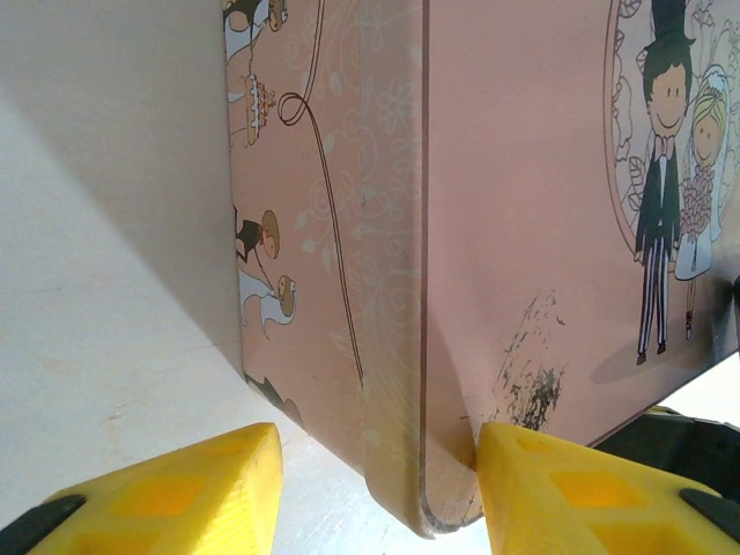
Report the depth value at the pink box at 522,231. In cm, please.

9.2 centimetres or so.

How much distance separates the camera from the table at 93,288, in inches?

4.7 inches from the camera.

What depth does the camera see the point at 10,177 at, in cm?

I'd estimate 10.7 centimetres.

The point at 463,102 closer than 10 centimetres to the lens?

yes

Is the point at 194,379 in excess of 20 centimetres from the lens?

no

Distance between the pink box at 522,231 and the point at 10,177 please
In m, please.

About 0.118 metres, straight-line.

